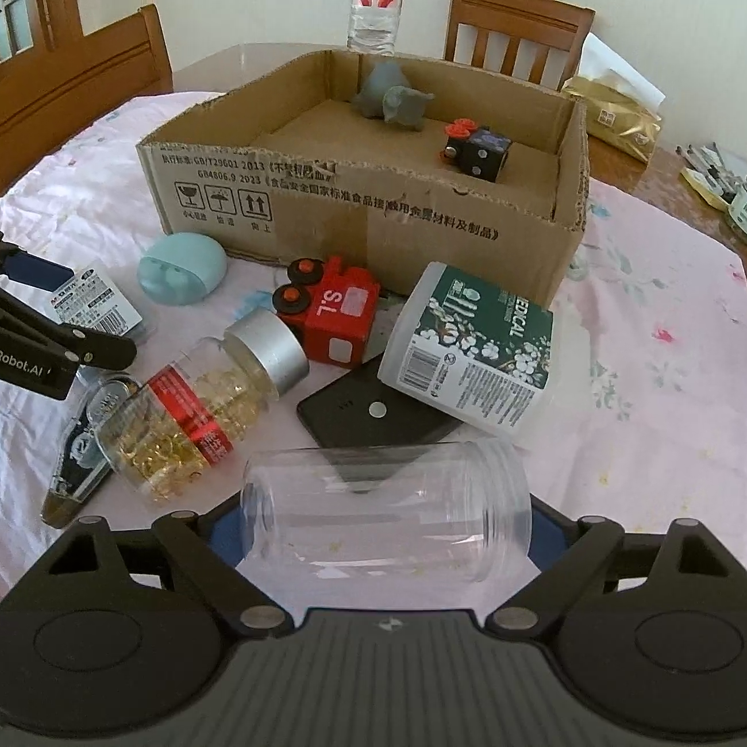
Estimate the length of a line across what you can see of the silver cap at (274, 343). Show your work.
Real size ≈ 1.8 cm
Edges: (258, 360), (289, 329)
Apparent size = sqrt((289 - 258)^2 + (360 - 329)^2) = 44 px
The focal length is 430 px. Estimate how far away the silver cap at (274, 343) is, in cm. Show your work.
Depth = focal length * real size / apparent size = 430 * 1.8 / 44 = 17.6 cm
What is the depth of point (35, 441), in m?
0.174
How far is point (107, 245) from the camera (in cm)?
25.0
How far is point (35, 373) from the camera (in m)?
0.122
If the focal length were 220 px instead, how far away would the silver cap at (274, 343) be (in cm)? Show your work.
Depth = focal length * real size / apparent size = 220 * 1.8 / 44 = 9.0 cm
